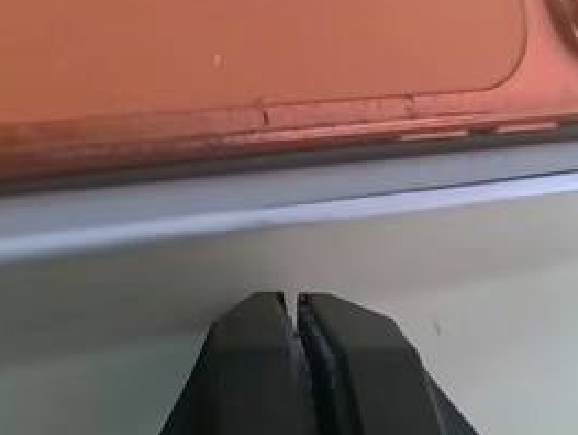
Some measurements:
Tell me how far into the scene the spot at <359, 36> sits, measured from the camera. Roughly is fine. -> 9 centimetres
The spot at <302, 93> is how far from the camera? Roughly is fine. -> 9 centimetres
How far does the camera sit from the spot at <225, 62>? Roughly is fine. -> 8 centimetres
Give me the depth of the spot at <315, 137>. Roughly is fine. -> 9 centimetres
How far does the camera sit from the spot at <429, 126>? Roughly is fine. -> 10 centimetres
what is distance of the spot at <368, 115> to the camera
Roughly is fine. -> 9 centimetres
